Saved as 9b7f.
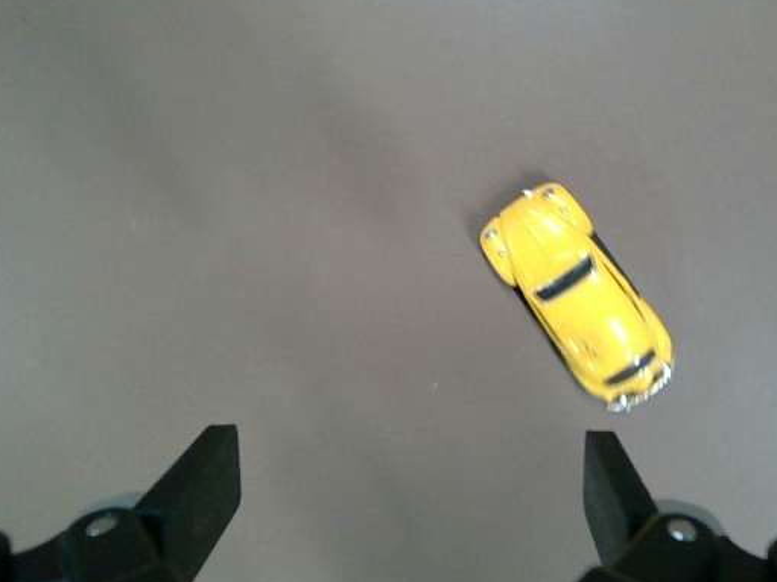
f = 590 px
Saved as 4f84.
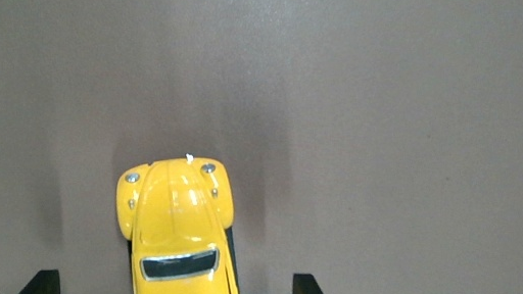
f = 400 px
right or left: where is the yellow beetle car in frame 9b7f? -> right
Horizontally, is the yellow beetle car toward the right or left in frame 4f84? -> left
